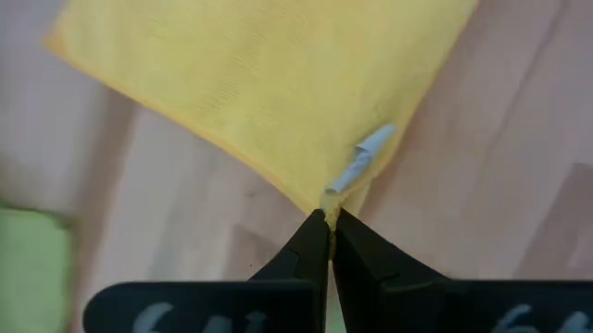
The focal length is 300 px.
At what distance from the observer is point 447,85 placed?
0.172 metres

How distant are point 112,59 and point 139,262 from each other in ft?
0.474

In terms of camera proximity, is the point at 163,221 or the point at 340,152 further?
the point at 163,221

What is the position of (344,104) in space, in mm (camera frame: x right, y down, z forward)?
(26, -38, 176)

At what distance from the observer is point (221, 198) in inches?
8.00

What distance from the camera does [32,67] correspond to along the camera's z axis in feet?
0.713

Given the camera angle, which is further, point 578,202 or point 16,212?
point 16,212

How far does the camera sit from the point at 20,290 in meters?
0.236

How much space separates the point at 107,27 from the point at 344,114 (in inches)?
6.60

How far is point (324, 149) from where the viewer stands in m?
0.181

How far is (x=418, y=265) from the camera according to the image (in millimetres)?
64

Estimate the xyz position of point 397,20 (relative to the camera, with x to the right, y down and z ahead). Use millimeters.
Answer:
(55, -83, 167)

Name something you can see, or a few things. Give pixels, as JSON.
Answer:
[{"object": "small white tag", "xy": [366, 155]}]

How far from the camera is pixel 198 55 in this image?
19.0 cm

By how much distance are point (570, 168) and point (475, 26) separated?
0.313ft

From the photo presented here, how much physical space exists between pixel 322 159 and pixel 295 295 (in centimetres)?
14.9

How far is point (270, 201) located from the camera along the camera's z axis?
0.648 ft
